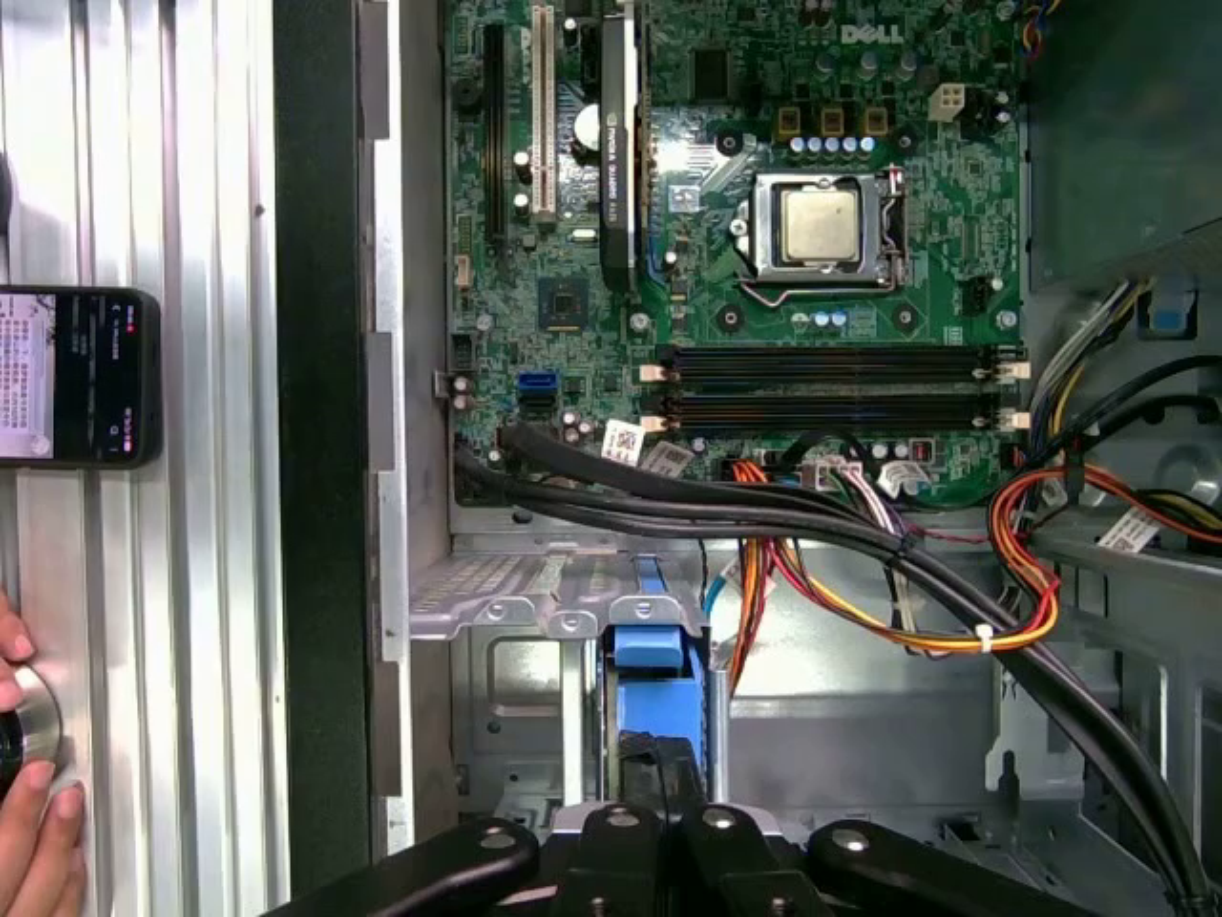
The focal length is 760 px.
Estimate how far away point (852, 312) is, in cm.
32.3
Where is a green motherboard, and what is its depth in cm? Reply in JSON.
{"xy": [764, 230], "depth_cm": 31.9}
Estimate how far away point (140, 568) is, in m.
0.34
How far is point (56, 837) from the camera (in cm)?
33.3
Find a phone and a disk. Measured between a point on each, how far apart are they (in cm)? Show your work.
Phone: at (77, 375), depth ≈ 32.9 cm
Disk: at (648, 648), depth ≈ 17.8 cm
Offset across the image ≈ 25.8 cm
Depth offset = 32.9 - 17.8 = 15.1 cm
Total distance = √(offset across the image² + depth offset²) = √(25.8² + 15.1²) = 29.9 cm
